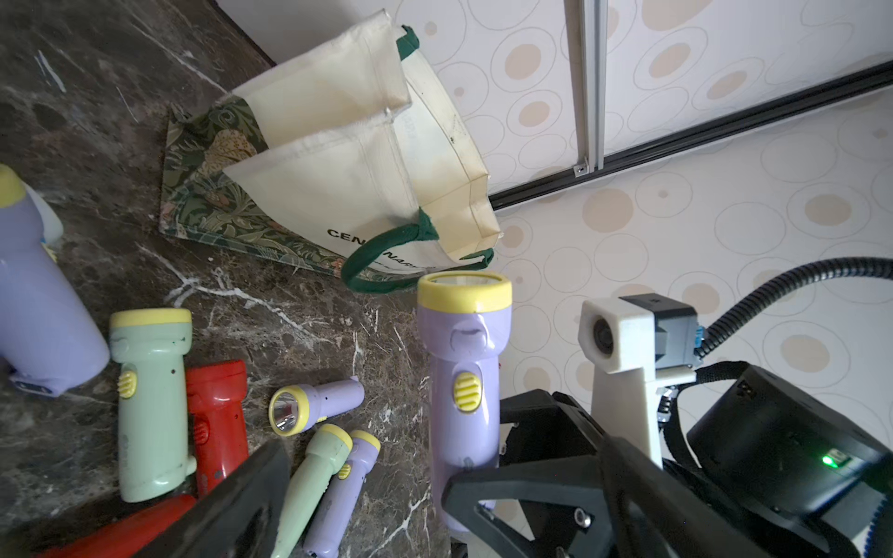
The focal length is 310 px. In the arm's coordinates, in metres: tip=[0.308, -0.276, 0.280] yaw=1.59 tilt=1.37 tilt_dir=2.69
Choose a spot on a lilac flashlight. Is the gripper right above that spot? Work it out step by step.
Lilac flashlight: at (463, 316)
Going straight down, the gripper lands at: (34, 480)
Error right in the image ≈ 0.011 m
Error up in the image ≈ 0.049 m
Image right, in the arm's axes = (cos(yaw), sin(yaw)) = (cos(1.59), sin(1.59)) = (-0.019, 1.000)
Image up, in the arm's axes = (-sin(yaw), cos(yaw)) = (-1.000, -0.019)
Move = error right × image right + error up × image up = 0.011 × (-0.019, 1.000) + 0.049 × (-1.000, -0.019) = (-0.049, 0.010) m
New position = tip + move = (0.308, -0.276) + (-0.049, 0.010) = (0.259, -0.266) m
Distance to move = √((-0.049)² + 0.010²) = 0.050 m
Lined up (within 0.02 m)? 0.050 ≥ 0.02, so no
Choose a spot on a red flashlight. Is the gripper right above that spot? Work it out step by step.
Red flashlight: at (215, 382)
Going straight down, the gripper lands at: (34, 480)
Error right in the image ≈ 0.056 m
Error up in the image ≈ 0.065 m
Image right, in the arm's axes = (cos(yaw), sin(yaw)) = (cos(1.59), sin(1.59)) = (-0.019, 1.000)
Image up, in the arm's axes = (-sin(yaw), cos(yaw)) = (-1.000, -0.019)
Move = error right × image right + error up × image up = 0.056 × (-0.019, 1.000) + 0.065 × (-1.000, -0.019) = (-0.066, 0.055) m
New position = tip + move = (0.308, -0.276) + (-0.066, 0.055) = (0.242, -0.221) m
Distance to move = √((-0.066)² + 0.055²) = 0.086 m
Lined up (within 0.02 m)? 0.086 ≥ 0.02, so no
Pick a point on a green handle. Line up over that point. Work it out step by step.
Green handle: at (416, 231)
Going straight down, the gripper lands at: (34, 480)
Error right in the image ≈ 0.058 m
Error up in the image ≈ 0.151 m
Image right, in the arm's axes = (cos(yaw), sin(yaw)) = (cos(1.59), sin(1.59)) = (-0.019, 1.000)
Image up, in the arm's axes = (-sin(yaw), cos(yaw)) = (-1.000, -0.019)
Move = error right × image right + error up × image up = 0.058 × (-0.019, 1.000) + 0.151 × (-1.000, -0.019) = (-0.152, 0.055) m
New position = tip + move = (0.308, -0.276) + (-0.152, 0.055) = (0.156, -0.221) m
Distance to move = √((-0.152)² + 0.055²) = 0.162 m
Lined up before moving (within 0.02 m)? 0.162 ≥ 0.02, so no
